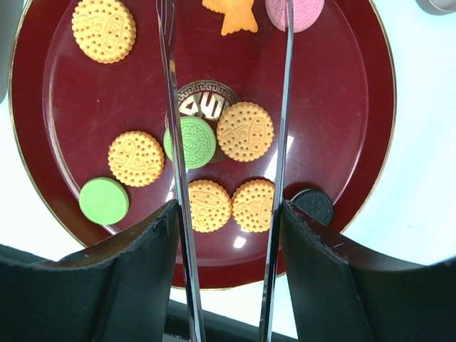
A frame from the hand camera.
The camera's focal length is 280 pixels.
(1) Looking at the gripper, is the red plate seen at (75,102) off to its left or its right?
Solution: left
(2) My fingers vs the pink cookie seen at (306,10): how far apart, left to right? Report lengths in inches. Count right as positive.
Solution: 2.3
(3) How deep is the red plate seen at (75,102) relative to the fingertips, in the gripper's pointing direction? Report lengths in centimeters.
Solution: 11.2
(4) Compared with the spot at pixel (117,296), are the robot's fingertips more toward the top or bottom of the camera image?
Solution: top
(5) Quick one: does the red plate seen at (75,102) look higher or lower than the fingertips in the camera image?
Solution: higher
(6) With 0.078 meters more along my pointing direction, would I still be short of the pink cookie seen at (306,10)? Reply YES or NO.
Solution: YES
